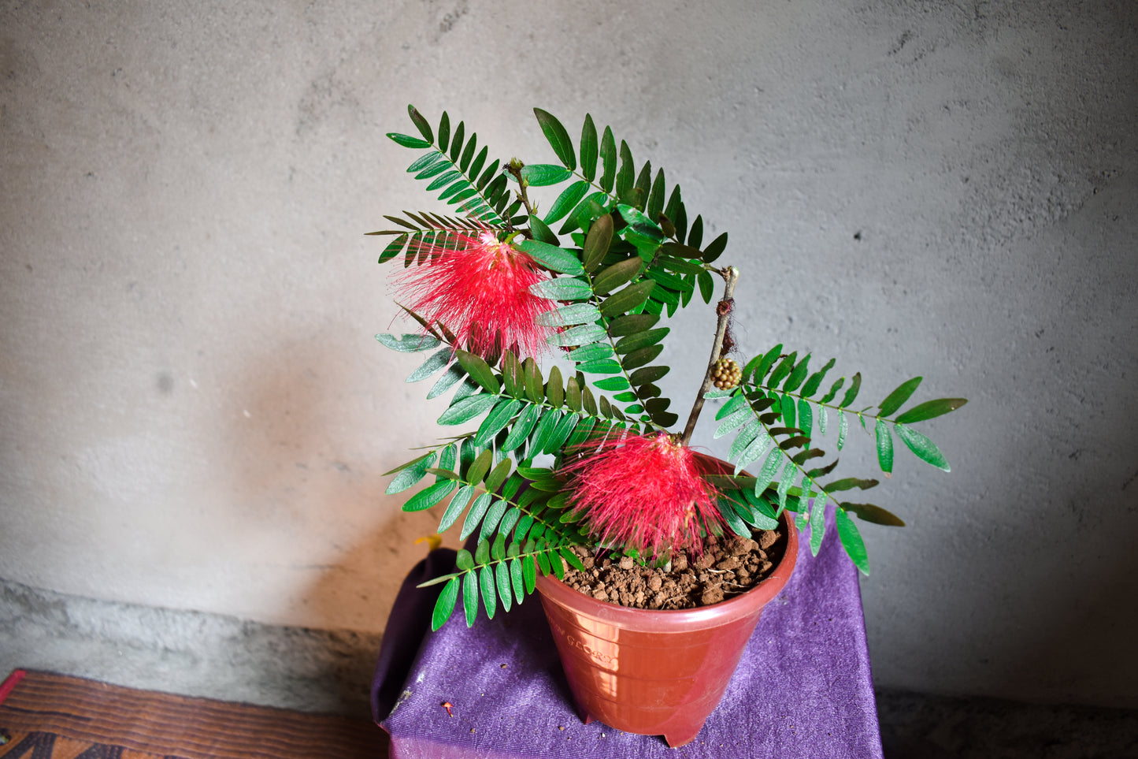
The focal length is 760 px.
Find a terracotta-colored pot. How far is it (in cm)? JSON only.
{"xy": [656, 653], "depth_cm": 43.5}
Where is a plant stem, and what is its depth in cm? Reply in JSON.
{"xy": [716, 349], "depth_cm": 41.1}
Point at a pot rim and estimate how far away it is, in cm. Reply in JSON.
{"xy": [680, 615], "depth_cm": 41.8}
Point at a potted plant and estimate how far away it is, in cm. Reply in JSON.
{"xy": [608, 422], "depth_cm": 43.2}
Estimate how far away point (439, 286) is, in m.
0.422
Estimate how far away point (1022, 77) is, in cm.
53.8
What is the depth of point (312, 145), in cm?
63.5
